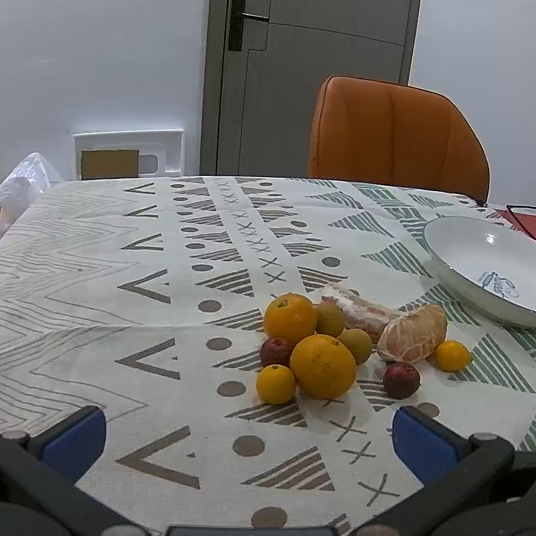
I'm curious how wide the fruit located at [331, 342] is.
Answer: About 0.04 metres
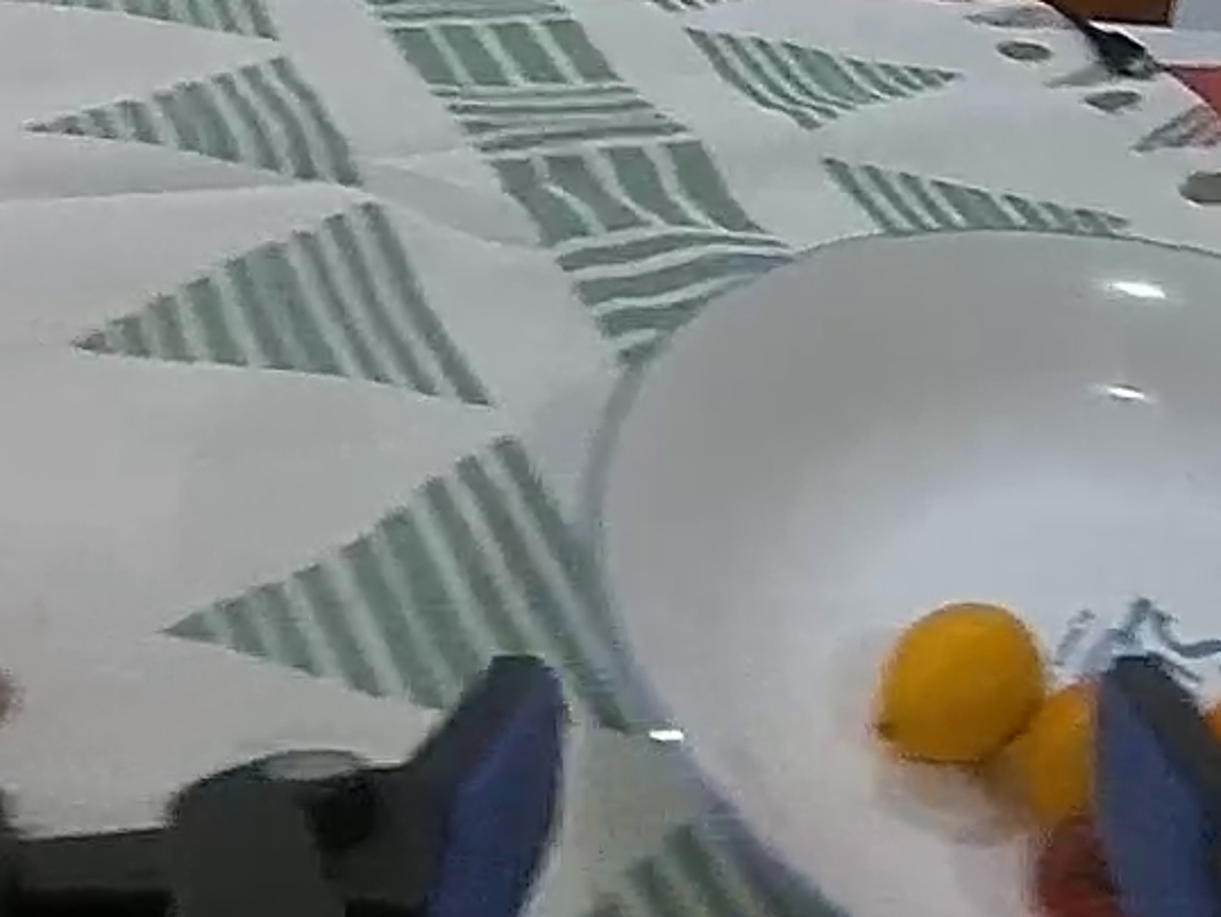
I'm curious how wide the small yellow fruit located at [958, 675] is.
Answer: About 0.03 metres
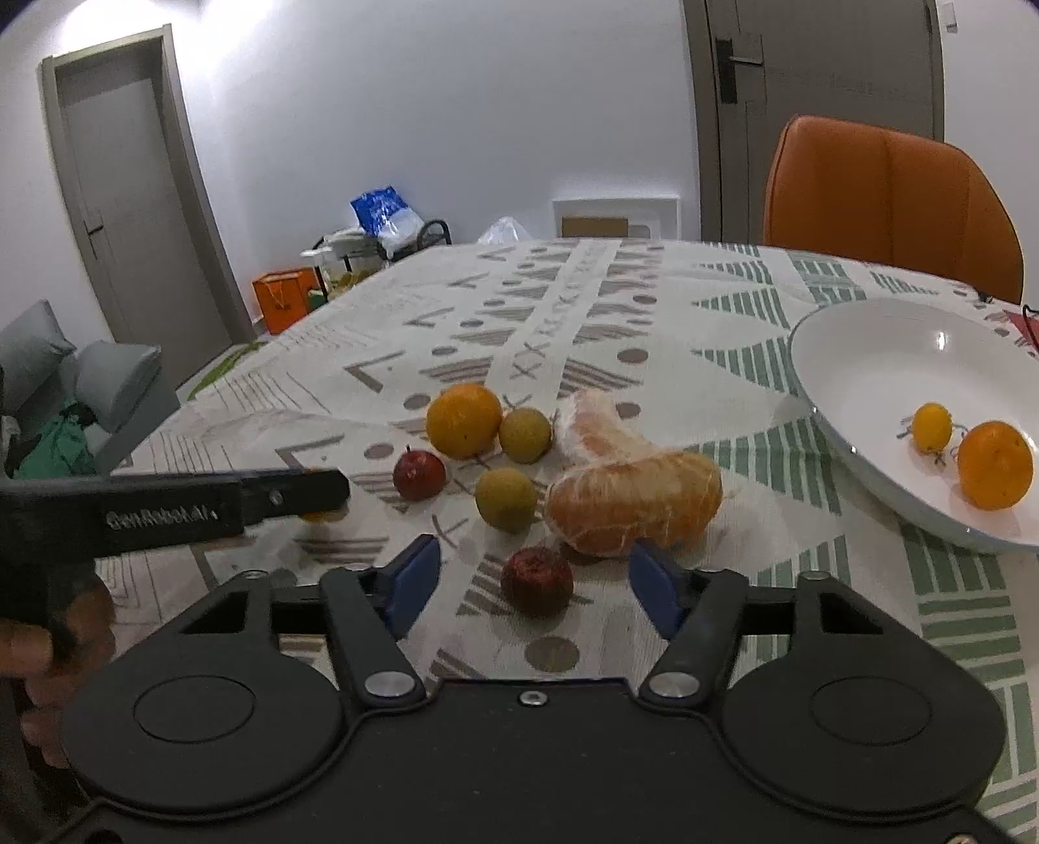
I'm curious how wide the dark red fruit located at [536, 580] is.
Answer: About 0.03 metres
